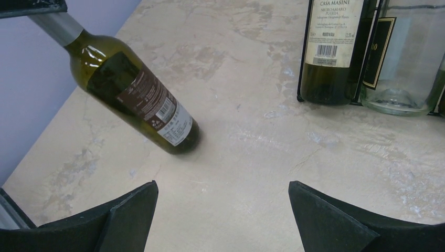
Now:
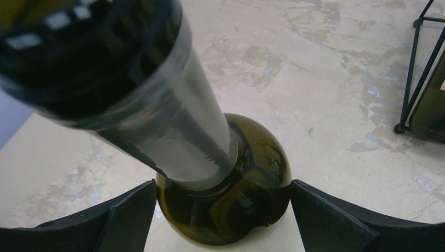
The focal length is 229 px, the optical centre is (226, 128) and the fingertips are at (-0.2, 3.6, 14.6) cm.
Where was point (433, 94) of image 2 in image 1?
[304, 67]
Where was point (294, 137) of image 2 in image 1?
[226, 112]
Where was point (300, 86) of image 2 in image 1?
[235, 74]
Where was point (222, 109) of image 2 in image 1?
[176, 98]
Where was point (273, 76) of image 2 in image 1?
[217, 69]
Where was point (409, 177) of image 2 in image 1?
[304, 133]
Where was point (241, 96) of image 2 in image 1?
[192, 87]
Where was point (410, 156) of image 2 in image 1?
[307, 117]
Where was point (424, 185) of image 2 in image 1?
[313, 138]
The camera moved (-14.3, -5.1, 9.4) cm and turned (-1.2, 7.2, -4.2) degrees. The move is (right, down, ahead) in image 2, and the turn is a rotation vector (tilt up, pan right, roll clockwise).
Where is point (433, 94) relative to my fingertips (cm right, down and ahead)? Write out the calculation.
In image 1: (304, 67)
Lens distortion: small
Corrected for the turn = (304, 67) rotated by (1.2, -7.2, 4.2) degrees = (278, 69)
Disparity in x = 278 - 433 = -155 px
Pixels from centre = 278 - 226 = 52 px
Depth = (focal length * move right - pixels from centre * move ahead) / disparity = (229 * (-14.3) - 52 * 9.4) / (-155) = (-3274.7 - 488.8) / (-155) = -3763.5 / (-155) = 24.3 cm
Right of the camera ~ 22.4 cm
Down from the camera ~ -3.7 cm
Offset = (right, down, depth) - fingertips = (22.4, -3.7, 24.3) - (-0.2, 3.6, 14.6) = (22.6, -7.3, 9.7) cm
Between the fingers? no
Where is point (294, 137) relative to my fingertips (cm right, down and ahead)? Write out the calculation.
In image 1: (226, 112)
Lens distortion: small
Corrected for the turn = (226, 112) rotated by (1.2, -7.2, 4.2) degrees = (198, 106)
Disparity in x = 198 - 294 = -96 px
Pixels from centre = 198 - 226 = -28 px
Depth = (focal length * move right - pixels from centre * move ahead) / disparity = (229 * (-14.3) - (-28) * 9.4) / (-96) = (-3274.7 - (-263.2)) / (-96) = -3011.5 / (-96) = 31.4 cm
Right of the camera = (x - centre x) * depth / focal length = (294 - 226) * 31.4 / 229 = 9.3 cm
Down from the camera = (y - centre y) * depth / focal length = (137 - 128) * 31.4 / 229 = 1.2 cm
Offset = (right, down, depth) - fingertips = (9.3, 1.2, 31.4) - (-0.2, 3.6, 14.6) = (9.5, -2.4, 16.8) cm
Between the fingers? no
